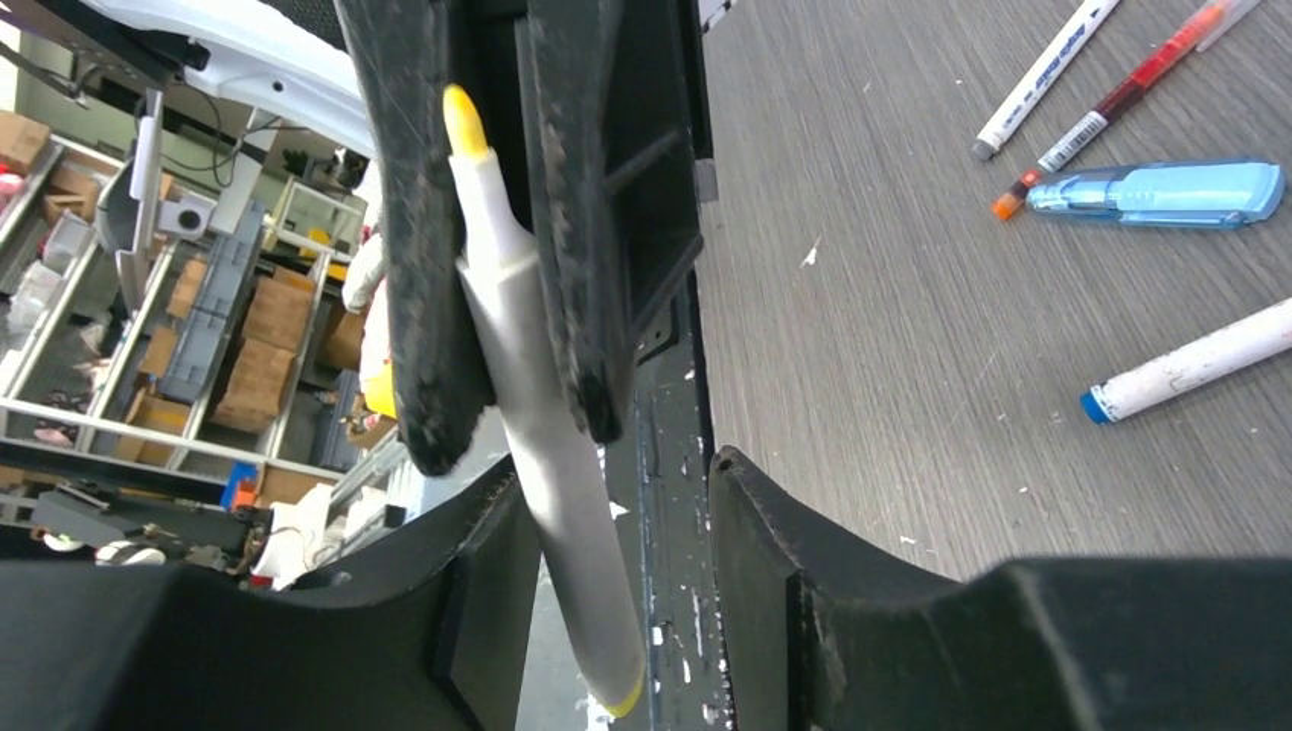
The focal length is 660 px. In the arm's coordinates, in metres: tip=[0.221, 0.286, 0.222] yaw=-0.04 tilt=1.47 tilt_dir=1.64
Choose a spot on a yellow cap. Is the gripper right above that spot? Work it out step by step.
Yellow cap: at (463, 125)
Where the gripper would land: (1001, 595)
Error right in the picture ≈ 0.052 m, after correcting for the viewing angle (in raw pixels, the point is left of the landing spot)
Error up in the picture ≈ 0.002 m
Picture right, in the arm's axes = (cos(yaw), sin(yaw)) = (cos(-0.04), sin(-0.04)) = (0.999, -0.040)
Picture up, in the arm's axes = (-sin(yaw), cos(yaw)) = (0.040, 0.999)
Move = error right × picture right + error up × picture up = 0.052 × (0.999, -0.040) + 0.002 × (0.040, 0.999) = (0.052, 0.000) m
New position = tip + move = (0.221, 0.286) + (0.052, 0.000) = (0.273, 0.286) m
Distance to move = √(0.052² + 0.000²) = 0.052 m
Lined up (within 0.02 m)? 0.052 ≥ 0.02, so no
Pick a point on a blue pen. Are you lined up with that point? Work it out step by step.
Blue pen: at (1218, 194)
Where the gripper would land: (1001, 595)
Error right in the picture ≈ 0.125 m
Error up in the picture ≈ 0.123 m
Picture right, in the arm's axes = (cos(yaw), sin(yaw)) = (cos(-0.04), sin(-0.04)) = (0.999, -0.040)
Picture up, in the arm's axes = (-sin(yaw), cos(yaw)) = (0.040, 0.999)
Move = error right × picture right + error up × picture up = 0.125 × (0.999, -0.040) + 0.123 × (0.040, 0.999) = (0.130, 0.118) m
New position = tip + move = (0.221, 0.286) + (0.130, 0.118) = (0.351, 0.404) m
Distance to move = √(0.130² + 0.118²) = 0.176 m
Lined up (within 0.02 m)? 0.176 ≥ 0.02, so no
